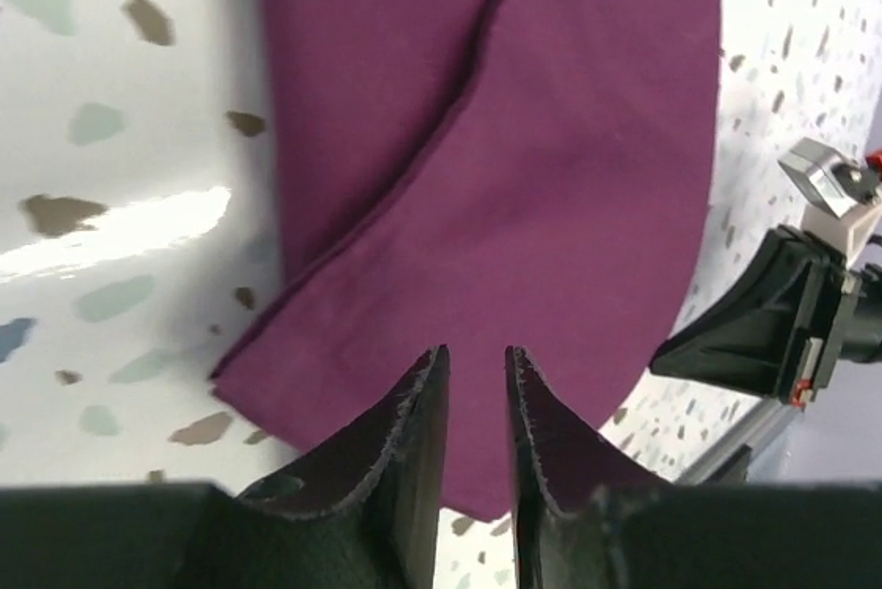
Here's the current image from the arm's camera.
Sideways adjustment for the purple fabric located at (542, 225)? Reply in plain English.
The arm's lateral step to align the jaws with the purple fabric located at (542, 225) is 0.021 meters right.

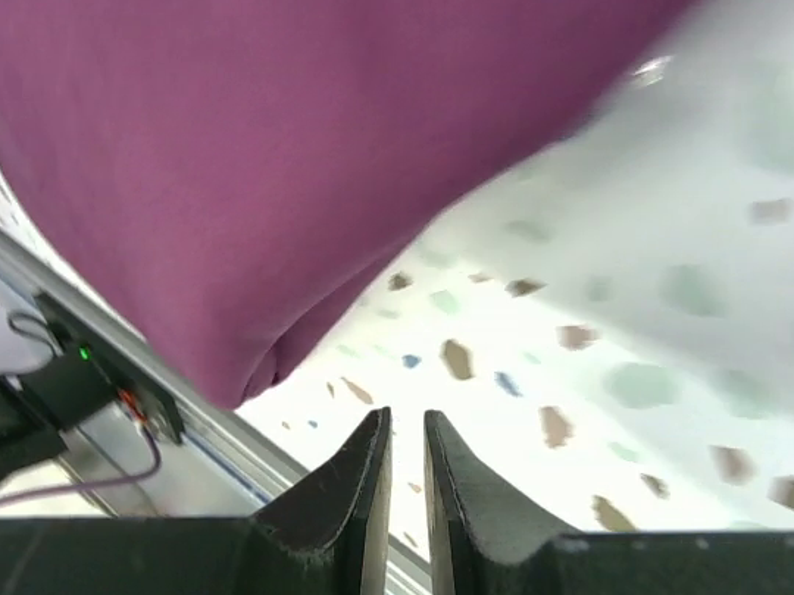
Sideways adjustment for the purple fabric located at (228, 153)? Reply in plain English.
The arm's lateral step to align the jaws with the purple fabric located at (228, 153) is 0.037 meters left.

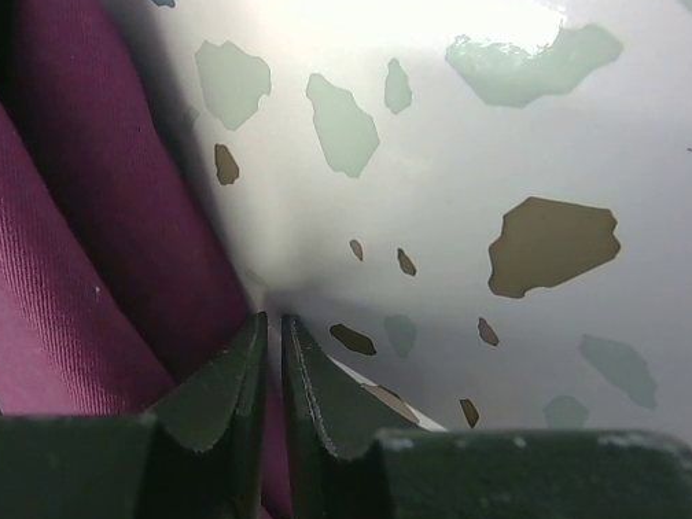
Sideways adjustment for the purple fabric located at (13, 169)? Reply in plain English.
The arm's lateral step to align the jaws with the purple fabric located at (13, 169) is 0.045 meters left.

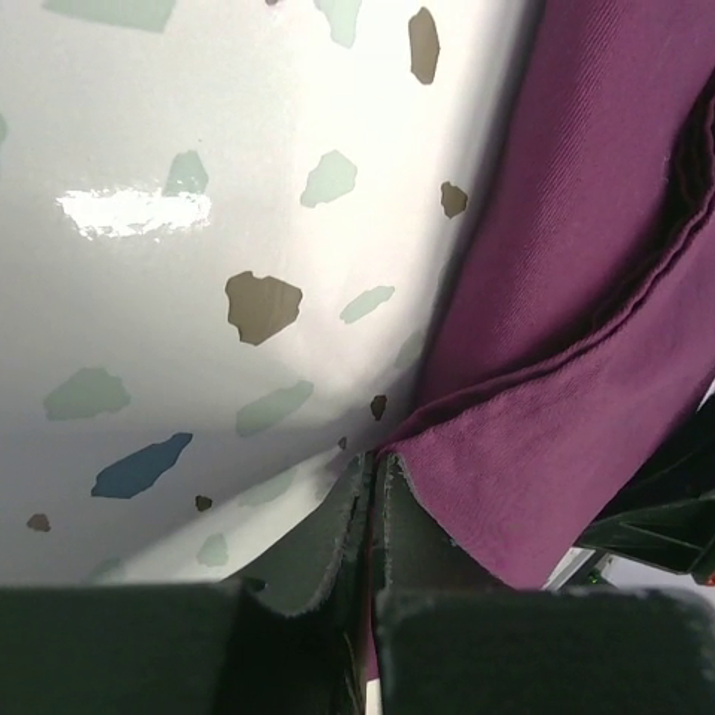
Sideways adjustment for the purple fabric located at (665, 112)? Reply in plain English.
The arm's lateral step to align the jaws with the purple fabric located at (665, 112) is 0.075 meters right.

